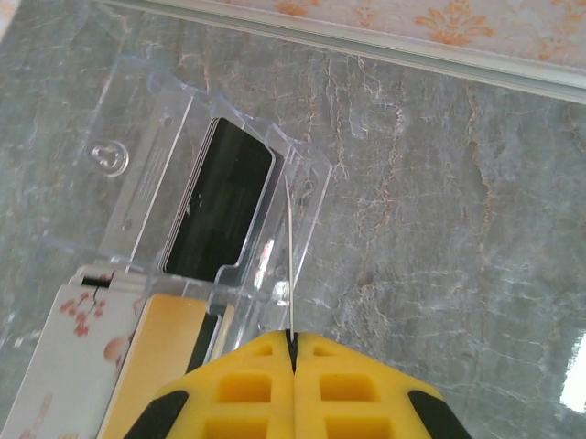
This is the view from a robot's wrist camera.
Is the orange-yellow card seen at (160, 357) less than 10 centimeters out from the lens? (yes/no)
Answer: No
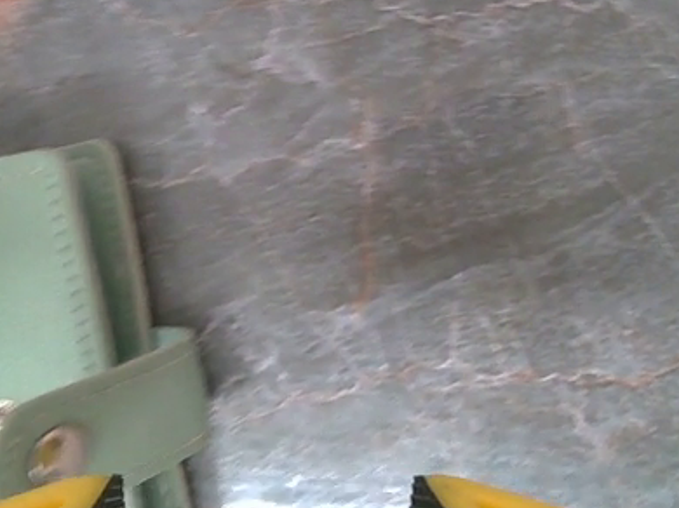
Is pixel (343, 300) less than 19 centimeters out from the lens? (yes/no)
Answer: Yes
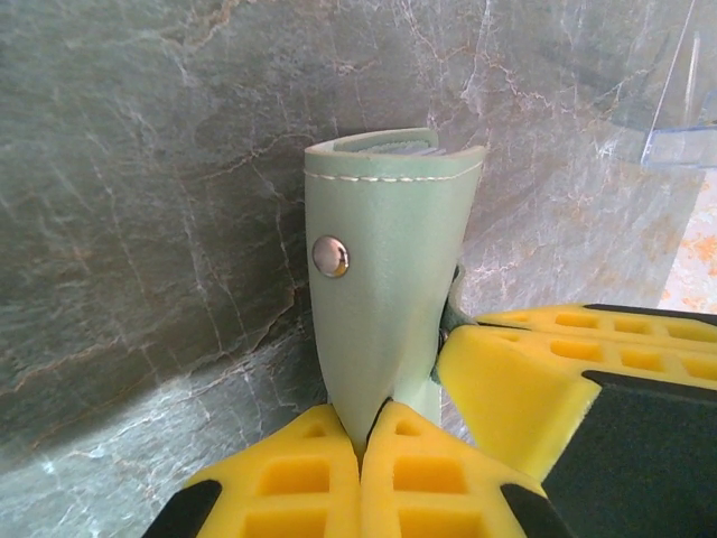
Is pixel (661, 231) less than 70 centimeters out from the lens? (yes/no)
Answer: Yes
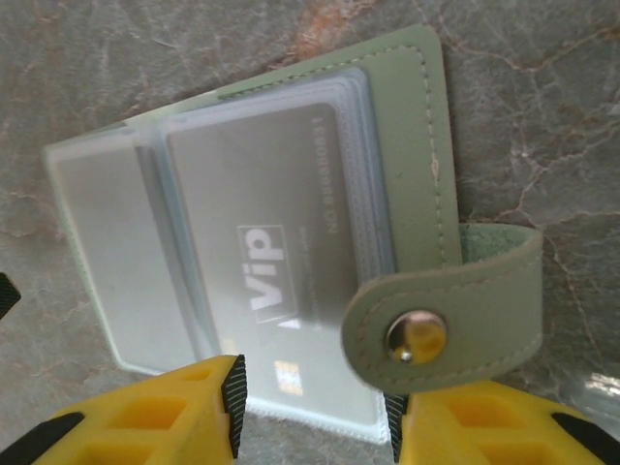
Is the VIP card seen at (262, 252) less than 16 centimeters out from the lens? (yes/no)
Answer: Yes
